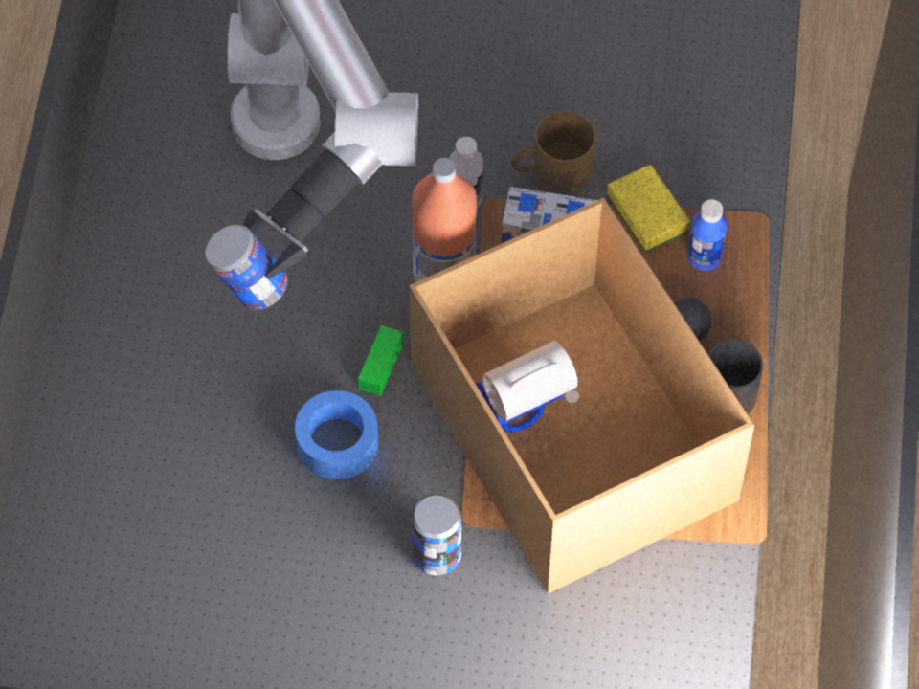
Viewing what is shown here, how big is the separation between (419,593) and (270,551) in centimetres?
21.3

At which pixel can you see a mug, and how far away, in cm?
(561,151), 417.0 cm

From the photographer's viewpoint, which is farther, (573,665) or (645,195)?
(645,195)

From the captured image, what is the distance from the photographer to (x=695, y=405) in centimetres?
386.4

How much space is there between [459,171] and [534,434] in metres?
0.401

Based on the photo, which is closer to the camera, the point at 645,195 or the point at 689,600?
the point at 689,600

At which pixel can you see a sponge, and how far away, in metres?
[648, 208], 4.087 metres

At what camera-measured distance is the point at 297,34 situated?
382.9cm

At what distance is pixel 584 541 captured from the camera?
3729mm

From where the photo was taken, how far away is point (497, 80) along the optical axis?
423.8 centimetres

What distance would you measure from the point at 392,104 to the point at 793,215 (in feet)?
3.999

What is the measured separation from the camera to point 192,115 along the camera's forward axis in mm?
4204

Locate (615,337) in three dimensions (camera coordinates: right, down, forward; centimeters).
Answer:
(22.1, -1.0, 401.2)

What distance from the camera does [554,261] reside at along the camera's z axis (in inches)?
155.00

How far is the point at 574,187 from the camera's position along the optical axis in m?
4.133

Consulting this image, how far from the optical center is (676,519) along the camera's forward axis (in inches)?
150.70

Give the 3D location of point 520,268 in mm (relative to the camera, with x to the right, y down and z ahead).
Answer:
(84, -105, 3902)

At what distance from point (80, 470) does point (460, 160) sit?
0.694 metres
